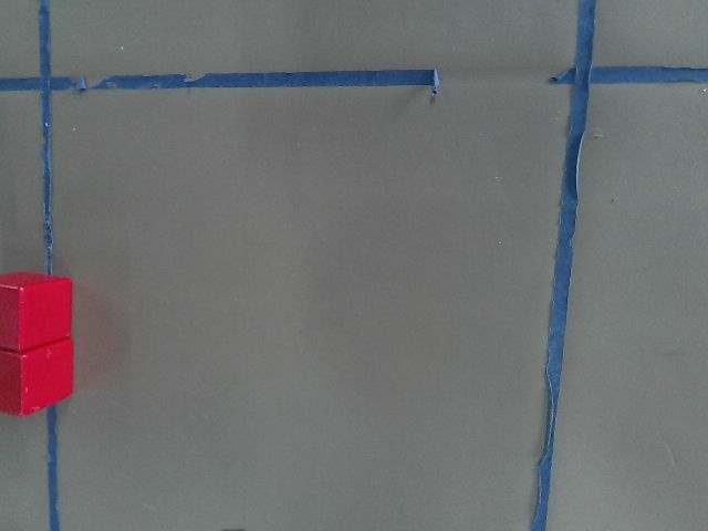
nearest pick (point (x=40, y=136), point (x=617, y=180)) = point (x=617, y=180)
nearest pick (point (x=125, y=437), point (x=638, y=169)) = point (x=638, y=169)
nearest pick (point (x=623, y=445), point (x=304, y=447)) = point (x=623, y=445)
point (x=639, y=490) distance from viewpoint (mm) = 336
